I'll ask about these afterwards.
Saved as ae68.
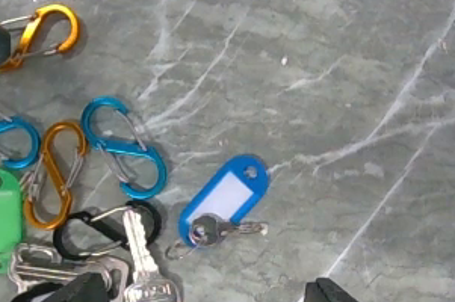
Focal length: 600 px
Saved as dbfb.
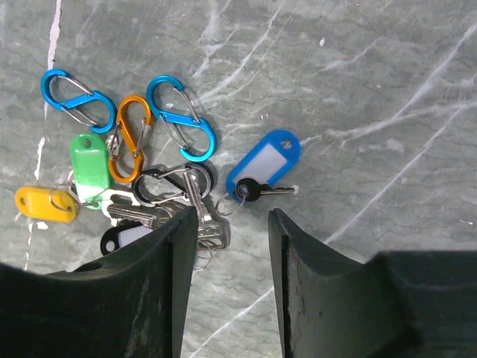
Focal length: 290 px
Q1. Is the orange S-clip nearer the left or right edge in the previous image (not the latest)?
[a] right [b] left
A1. b

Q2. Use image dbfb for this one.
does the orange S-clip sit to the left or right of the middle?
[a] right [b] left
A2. b

